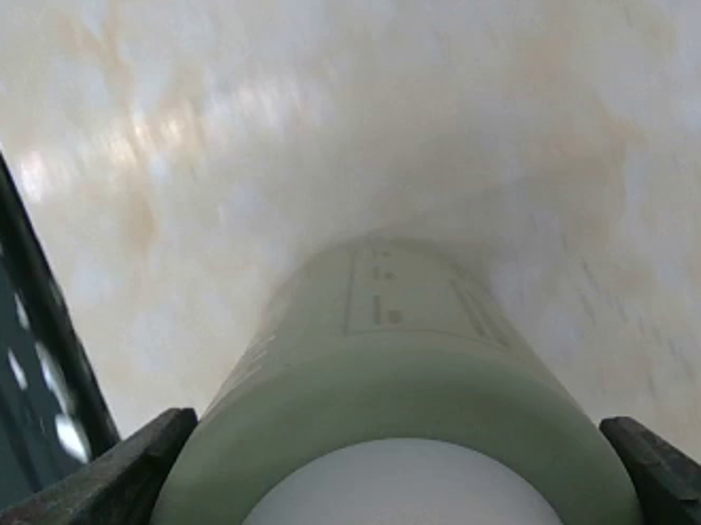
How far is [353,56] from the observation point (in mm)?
215

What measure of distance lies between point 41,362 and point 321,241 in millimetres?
83

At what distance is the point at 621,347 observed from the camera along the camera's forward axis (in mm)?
231

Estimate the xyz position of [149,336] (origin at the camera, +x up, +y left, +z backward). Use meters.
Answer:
(-0.020, 0.054, -0.231)

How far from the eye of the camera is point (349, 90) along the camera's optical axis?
0.711 feet

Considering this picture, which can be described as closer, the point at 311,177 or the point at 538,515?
the point at 538,515

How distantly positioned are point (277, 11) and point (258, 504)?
147 millimetres

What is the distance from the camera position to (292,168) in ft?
0.726

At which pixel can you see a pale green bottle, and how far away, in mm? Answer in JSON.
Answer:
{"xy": [400, 453], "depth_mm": 94}

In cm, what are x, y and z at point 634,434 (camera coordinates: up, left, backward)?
(-2.7, -4.5, -12.6)

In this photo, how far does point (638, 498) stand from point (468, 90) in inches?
5.13

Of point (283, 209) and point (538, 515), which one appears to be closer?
point (538, 515)

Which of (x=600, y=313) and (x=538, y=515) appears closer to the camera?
(x=538, y=515)

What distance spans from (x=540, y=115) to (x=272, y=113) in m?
0.069

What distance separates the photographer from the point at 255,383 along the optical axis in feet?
0.338

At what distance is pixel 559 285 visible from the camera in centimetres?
22.7

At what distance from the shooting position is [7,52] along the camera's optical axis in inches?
8.50

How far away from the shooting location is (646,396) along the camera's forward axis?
234 mm
